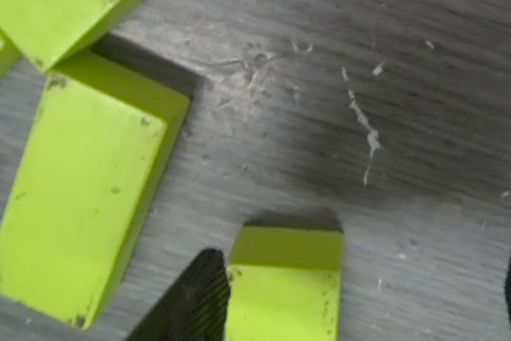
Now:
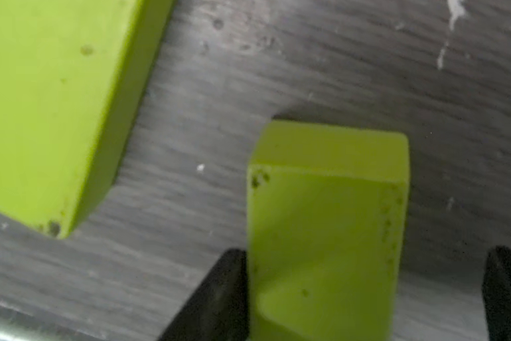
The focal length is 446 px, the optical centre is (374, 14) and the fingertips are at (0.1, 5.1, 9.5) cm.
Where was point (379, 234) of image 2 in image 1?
[321, 311]
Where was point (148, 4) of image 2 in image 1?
[159, 155]
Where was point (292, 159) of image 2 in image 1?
[257, 255]
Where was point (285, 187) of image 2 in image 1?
[254, 280]
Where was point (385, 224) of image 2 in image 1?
[325, 303]
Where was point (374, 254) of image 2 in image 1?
[318, 326]
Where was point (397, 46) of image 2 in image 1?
[334, 170]
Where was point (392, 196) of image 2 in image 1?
[329, 281]
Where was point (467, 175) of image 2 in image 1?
[389, 261]
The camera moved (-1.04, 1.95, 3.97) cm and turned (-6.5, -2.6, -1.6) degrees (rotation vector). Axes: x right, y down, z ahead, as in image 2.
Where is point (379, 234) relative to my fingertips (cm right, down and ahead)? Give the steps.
Same point in image 1: (321, 311)
Lens distortion: small
Corrected for the turn = (321, 311) rotated by (6.5, 2.6, 1.6) degrees = (337, 241)
Shift in x = 337 - 379 = -42 px
Pixels from centre = 337 - 374 = -37 px
Depth = (focal length * move right - pixels from centre * move ahead) / shift = (446 * (-1.04) - (-37) * 3.97) / (-42) = (-463.84 - (-146.89)) / (-42) = -316.95 / (-42) = 7.5 cm
Right of the camera: about 0.1 cm
Down from the camera: about 3.5 cm
From the fingertips = (right, down, depth) - fingertips = (0.1, 3.5, 7.5) - (0.1, 5.1, 9.5) = (0.0, -1.6, -2.0) cm
Between the fingers? no
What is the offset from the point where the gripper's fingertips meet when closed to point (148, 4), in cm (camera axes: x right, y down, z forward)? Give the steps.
Same point in image 1: (159, 155)
Lens distortion: small, but non-square pixels can throw off triangulation
Depth: about 7.6 cm
Right of the camera = (x - centre x) * depth / focal length = (148 - 374) * 7.6 / 446 = -3.9 cm
Down from the camera = (y - centre y) * depth / focal length = (4 - 14) * 7.6 / 446 = -0.2 cm
From the fingertips = (right, down, depth) - fingertips = (-3.9, -0.2, 7.6) - (0.1, 5.1, 9.5) = (-4.0, -5.3, -1.9) cm
Between the fingers? no
